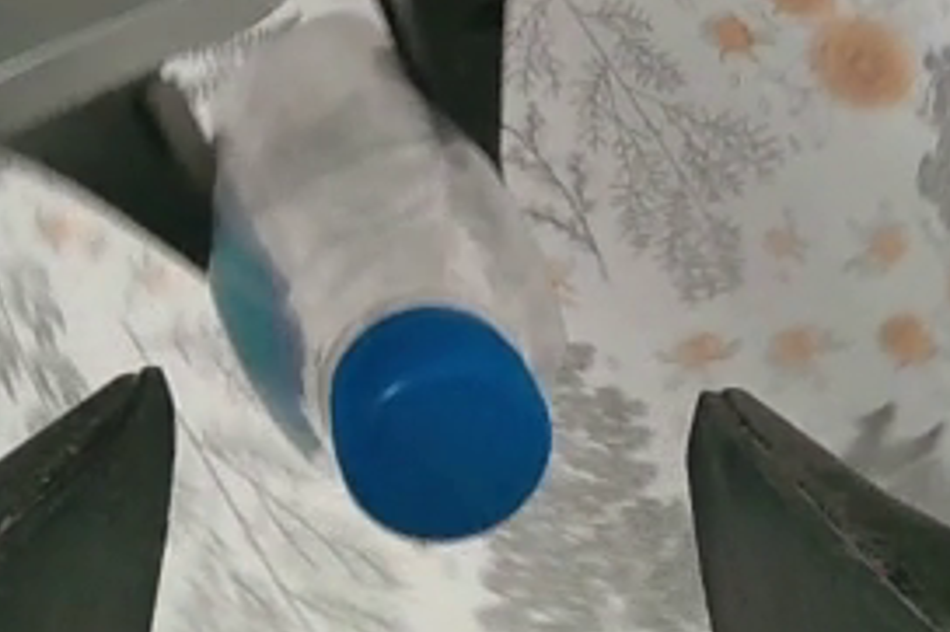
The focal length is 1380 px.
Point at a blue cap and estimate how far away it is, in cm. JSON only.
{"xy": [445, 441], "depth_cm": 18.8}
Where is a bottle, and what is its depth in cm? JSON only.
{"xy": [375, 274], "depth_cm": 21.3}
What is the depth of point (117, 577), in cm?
12.3
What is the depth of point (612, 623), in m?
0.464
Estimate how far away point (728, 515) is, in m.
0.129
